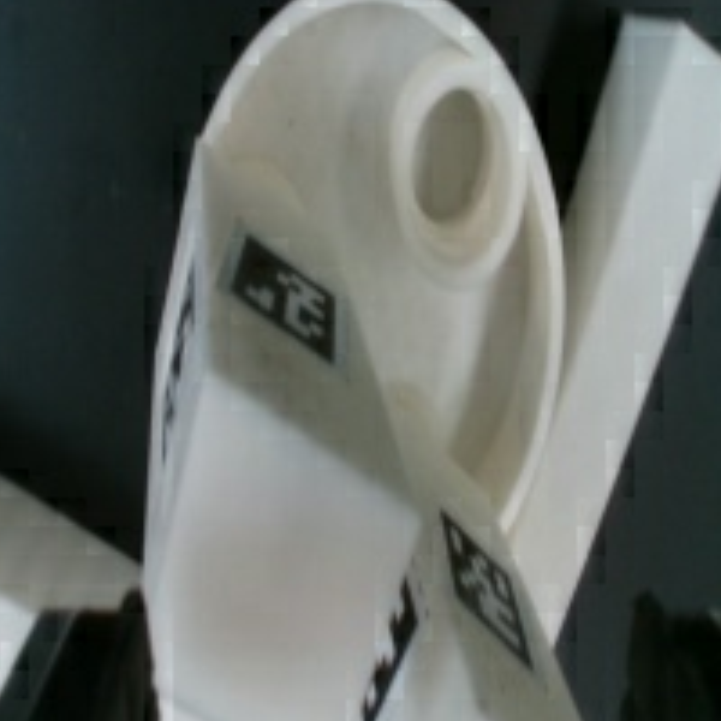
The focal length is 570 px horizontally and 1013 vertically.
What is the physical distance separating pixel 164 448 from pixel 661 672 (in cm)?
8.6

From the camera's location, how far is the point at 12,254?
0.565 ft

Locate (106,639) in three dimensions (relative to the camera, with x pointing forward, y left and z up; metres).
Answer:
(0.074, 0.033, -0.020)

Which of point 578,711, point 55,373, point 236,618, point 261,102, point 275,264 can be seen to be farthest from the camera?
point 578,711

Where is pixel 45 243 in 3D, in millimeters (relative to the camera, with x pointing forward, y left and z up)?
(172, 96, 20)

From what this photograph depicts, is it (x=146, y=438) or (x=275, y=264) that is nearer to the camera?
(x=275, y=264)

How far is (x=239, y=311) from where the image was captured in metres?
0.095

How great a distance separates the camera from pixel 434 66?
13.9 centimetres

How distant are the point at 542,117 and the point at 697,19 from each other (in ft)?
0.149

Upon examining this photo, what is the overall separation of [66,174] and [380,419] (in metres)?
0.119

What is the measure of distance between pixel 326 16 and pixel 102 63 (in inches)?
2.59

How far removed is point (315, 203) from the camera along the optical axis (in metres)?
0.161

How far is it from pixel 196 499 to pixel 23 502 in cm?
13.1

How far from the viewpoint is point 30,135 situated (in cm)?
16.5

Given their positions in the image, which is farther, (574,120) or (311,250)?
(574,120)

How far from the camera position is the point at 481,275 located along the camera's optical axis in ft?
0.477

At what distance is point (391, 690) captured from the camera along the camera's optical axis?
0.396 feet

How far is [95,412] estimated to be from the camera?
0.600 feet

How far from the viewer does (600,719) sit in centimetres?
21.2

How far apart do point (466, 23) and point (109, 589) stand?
0.472ft

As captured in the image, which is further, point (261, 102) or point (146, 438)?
point (146, 438)

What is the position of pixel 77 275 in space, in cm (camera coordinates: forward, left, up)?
(17.4, 8.7, 1.5)

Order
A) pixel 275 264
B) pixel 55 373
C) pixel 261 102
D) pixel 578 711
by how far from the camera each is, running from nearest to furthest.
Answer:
pixel 275 264, pixel 261 102, pixel 55 373, pixel 578 711
